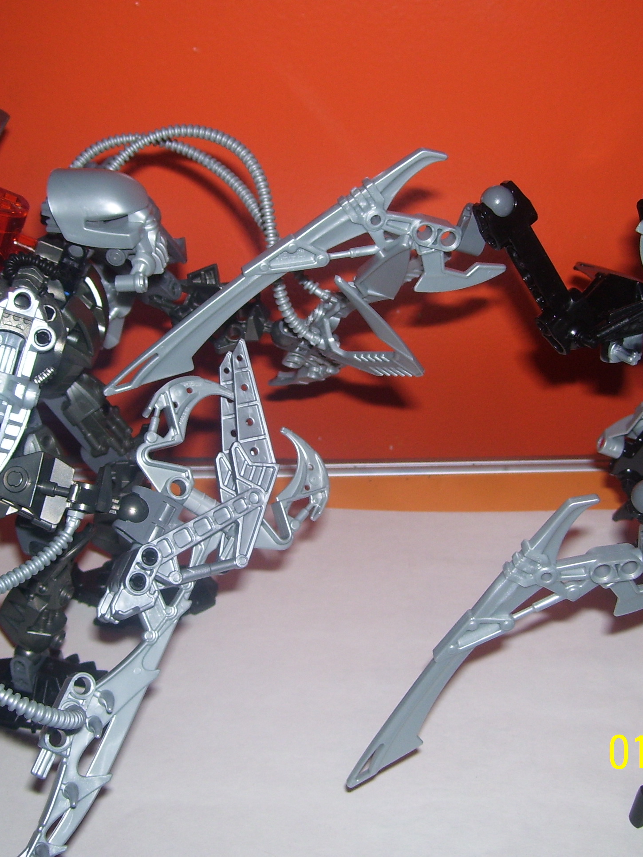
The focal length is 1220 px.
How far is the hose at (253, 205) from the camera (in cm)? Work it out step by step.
Edges: (76, 158), (321, 342)
Real span ≈ 12.0 cm
Span in the image = sqrt((321 - 76)^2 + (342 - 158)^2) = 306 px
Depth = focal length * real span / span in the image = 1220 * 12.0 / 306 = 47.8 cm
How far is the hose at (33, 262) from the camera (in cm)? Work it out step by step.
Edges: (1, 274), (61, 269)
Real span ≈ 2.2 cm
Span in the image = sqrt((61 - 1)^2 + (274 - 269)^2) = 60 px
Depth = focal length * real span / span in the image = 1220 * 2.2 / 60 = 44.7 cm
